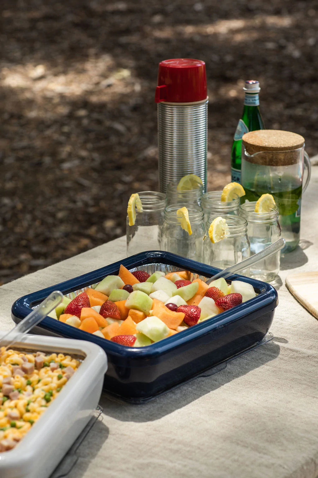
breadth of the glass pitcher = 0.13 m
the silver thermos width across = 0.09 m
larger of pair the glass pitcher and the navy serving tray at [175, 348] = The navy serving tray
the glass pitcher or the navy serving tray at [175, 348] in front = The navy serving tray
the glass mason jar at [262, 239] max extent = 0.15 m
